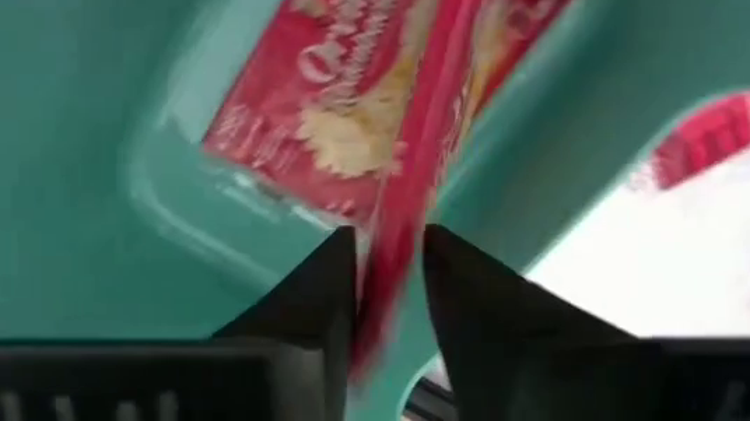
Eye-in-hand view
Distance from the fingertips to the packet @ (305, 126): 11.3 cm.
